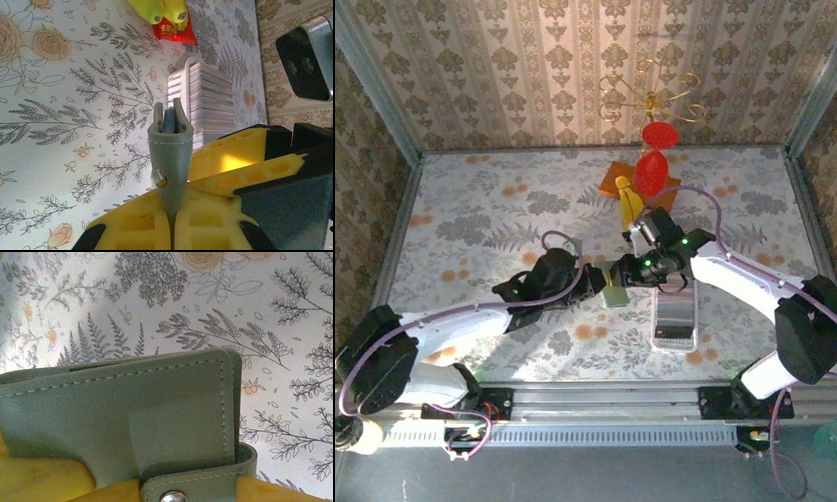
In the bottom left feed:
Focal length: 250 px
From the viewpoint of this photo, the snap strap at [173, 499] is 8.8 centimeters away.
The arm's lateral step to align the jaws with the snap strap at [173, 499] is 0.6 centimeters to the left.
